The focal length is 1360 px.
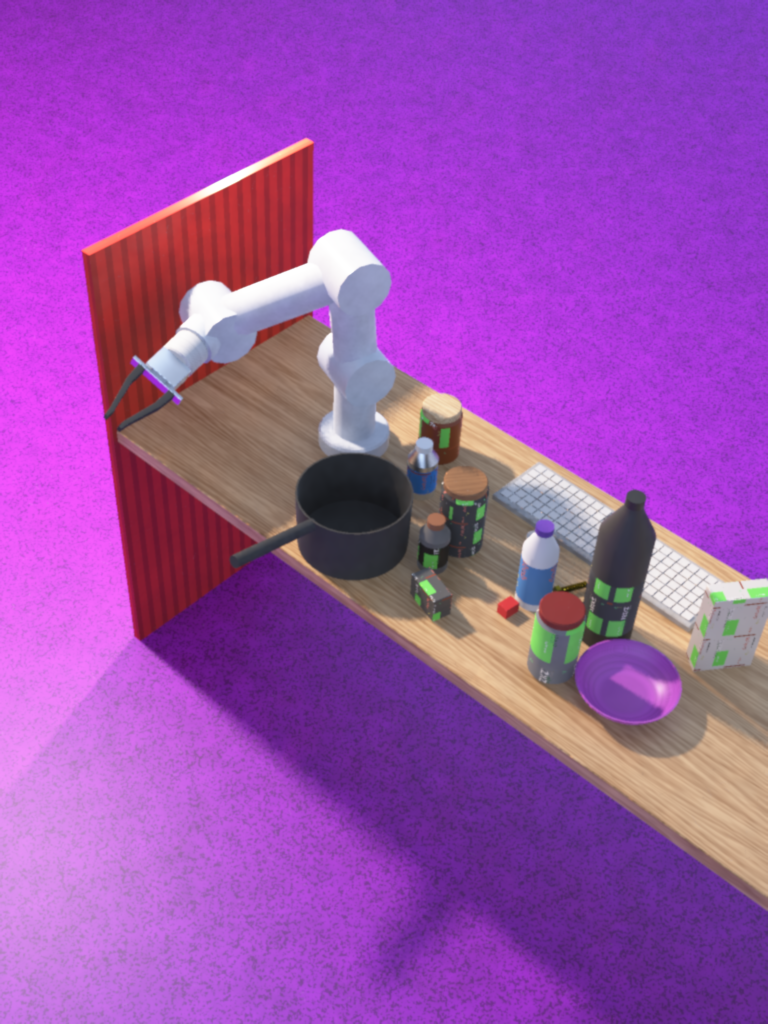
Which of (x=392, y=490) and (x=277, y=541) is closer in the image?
(x=277, y=541)

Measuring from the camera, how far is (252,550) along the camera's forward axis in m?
2.154

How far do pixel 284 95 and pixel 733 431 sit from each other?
83.93 inches

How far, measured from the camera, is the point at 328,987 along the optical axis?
2424 millimetres

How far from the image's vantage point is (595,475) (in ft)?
11.198

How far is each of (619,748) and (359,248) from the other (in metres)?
0.908

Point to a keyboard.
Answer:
(578, 534)

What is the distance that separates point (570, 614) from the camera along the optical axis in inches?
81.78

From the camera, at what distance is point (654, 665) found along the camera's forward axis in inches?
85.54

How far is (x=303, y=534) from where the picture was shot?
7.302ft

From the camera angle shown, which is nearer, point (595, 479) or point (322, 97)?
point (595, 479)

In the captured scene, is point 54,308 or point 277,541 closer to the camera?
point 277,541

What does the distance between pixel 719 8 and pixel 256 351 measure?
11.531 feet

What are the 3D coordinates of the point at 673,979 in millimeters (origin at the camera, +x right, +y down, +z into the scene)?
(524, 847, 2461)

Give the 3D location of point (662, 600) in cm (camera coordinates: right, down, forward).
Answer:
(46.7, 14.8, 228.1)

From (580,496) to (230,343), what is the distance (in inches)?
26.81

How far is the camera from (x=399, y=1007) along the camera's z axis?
240.3cm

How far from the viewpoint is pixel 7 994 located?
239.1 cm
